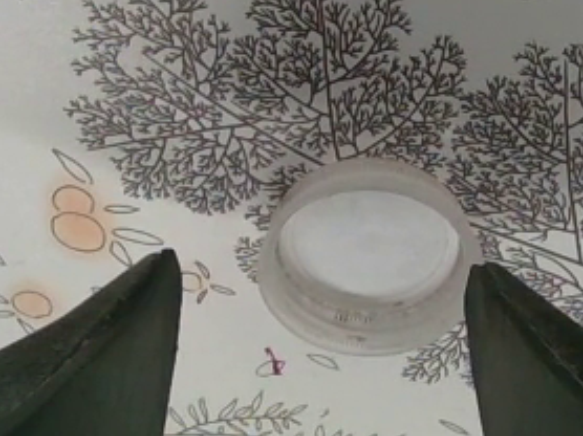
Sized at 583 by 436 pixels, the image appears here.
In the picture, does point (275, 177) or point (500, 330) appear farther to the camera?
point (275, 177)

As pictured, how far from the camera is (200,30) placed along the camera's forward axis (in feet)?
0.46

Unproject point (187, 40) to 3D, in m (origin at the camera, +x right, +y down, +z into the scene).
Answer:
(-0.018, -0.031, 0.142)

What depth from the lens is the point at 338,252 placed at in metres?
0.17

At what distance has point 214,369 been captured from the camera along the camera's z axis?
0.622ft

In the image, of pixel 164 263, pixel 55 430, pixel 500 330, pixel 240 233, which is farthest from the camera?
pixel 240 233

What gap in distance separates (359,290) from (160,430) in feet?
0.18

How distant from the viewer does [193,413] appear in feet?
0.65

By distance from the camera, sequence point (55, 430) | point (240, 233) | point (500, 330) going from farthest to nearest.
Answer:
1. point (240, 233)
2. point (500, 330)
3. point (55, 430)

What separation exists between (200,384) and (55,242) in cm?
4.8

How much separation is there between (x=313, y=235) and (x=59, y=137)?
0.05 metres

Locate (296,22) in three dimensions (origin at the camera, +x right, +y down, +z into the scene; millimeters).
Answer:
(1, -33, 138)

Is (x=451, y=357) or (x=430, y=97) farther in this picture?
(x=451, y=357)

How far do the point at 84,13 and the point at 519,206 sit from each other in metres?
0.09

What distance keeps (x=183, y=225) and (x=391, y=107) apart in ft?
0.16

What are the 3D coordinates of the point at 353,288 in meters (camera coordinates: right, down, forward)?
(0.013, 0.014, 0.172)

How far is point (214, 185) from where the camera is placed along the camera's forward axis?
159 mm

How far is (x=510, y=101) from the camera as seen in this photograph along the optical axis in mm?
144

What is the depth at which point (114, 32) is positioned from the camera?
14.2 cm

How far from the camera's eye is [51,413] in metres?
0.08

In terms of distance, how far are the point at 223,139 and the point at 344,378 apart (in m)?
0.07

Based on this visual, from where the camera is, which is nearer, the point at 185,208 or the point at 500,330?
the point at 500,330

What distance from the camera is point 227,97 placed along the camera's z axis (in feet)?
0.48
